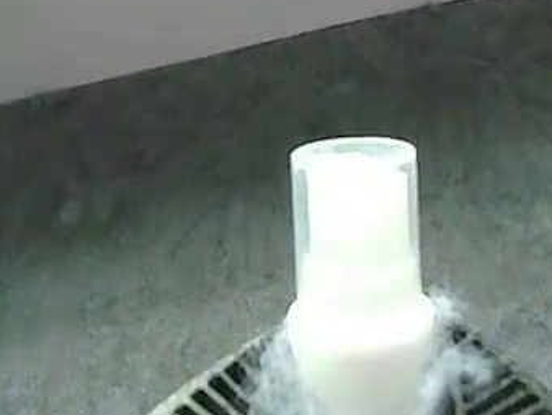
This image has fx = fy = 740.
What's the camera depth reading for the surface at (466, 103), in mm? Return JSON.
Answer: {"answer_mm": 454}
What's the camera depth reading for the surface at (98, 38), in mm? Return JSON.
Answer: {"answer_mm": 445}
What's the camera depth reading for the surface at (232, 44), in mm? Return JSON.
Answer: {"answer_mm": 474}
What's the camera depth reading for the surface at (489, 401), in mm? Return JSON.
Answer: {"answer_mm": 105}
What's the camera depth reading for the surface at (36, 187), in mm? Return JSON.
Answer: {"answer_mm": 452}
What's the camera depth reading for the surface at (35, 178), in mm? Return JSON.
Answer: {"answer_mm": 454}
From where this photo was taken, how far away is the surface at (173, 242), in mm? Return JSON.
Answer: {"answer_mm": 425}
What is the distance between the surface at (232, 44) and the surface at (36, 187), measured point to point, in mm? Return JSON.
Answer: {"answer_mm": 147}
